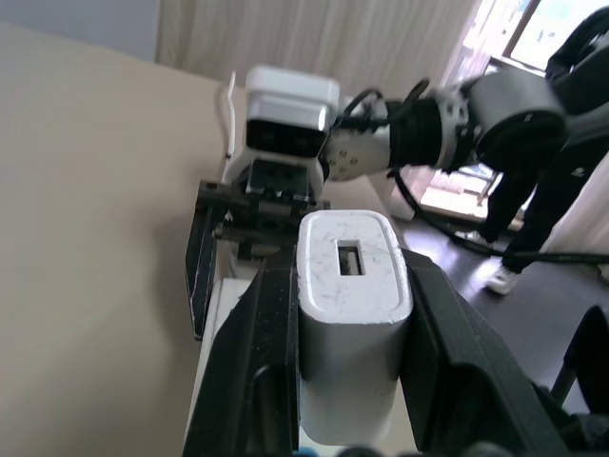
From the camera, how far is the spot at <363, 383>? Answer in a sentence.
The camera is separated from the spot at <363, 383> by 3.0 inches.

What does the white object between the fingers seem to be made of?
It seems to be made of hard plastic.

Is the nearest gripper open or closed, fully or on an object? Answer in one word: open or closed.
Closed

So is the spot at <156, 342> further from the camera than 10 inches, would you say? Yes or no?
No

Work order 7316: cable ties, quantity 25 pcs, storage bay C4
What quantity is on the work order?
25 pcs

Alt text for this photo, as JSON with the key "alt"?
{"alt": "Wrist camera view of black gripper fingers around a white object, with another robot arm over a beige table and a person standing behind"}

